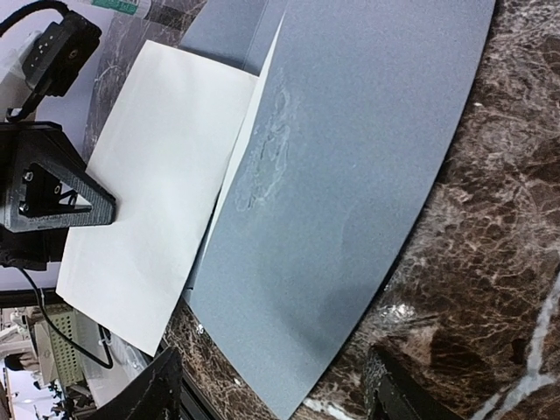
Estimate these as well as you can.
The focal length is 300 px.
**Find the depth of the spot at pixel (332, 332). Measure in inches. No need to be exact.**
4 inches

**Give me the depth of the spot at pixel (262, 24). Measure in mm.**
131 millimeters

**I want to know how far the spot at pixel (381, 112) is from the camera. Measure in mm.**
92 millimeters

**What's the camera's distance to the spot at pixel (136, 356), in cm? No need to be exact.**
26 centimeters

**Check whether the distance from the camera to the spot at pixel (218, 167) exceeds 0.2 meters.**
No

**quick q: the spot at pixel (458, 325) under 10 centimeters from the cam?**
Yes

